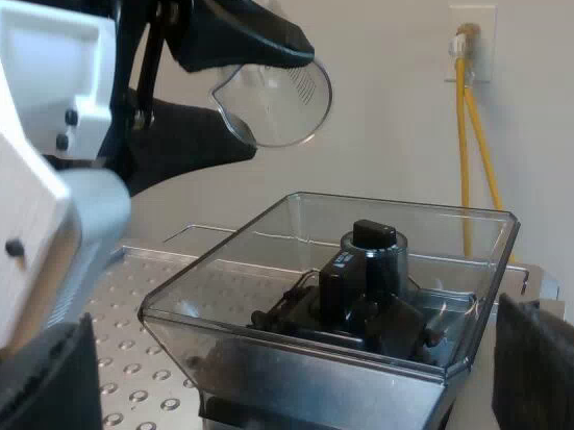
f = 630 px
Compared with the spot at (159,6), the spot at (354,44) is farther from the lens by 84.1 centimetres.
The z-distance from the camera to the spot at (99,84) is 23.3 centimetres.
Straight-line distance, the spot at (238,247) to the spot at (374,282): 7.8 centimetres.
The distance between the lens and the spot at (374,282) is 32.5 centimetres.
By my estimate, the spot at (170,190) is 135.9 centimetres from the camera.
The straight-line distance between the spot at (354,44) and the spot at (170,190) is 51.5 centimetres.
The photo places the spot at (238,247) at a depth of 35.1 centimetres.
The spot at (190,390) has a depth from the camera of 34.7 centimetres.
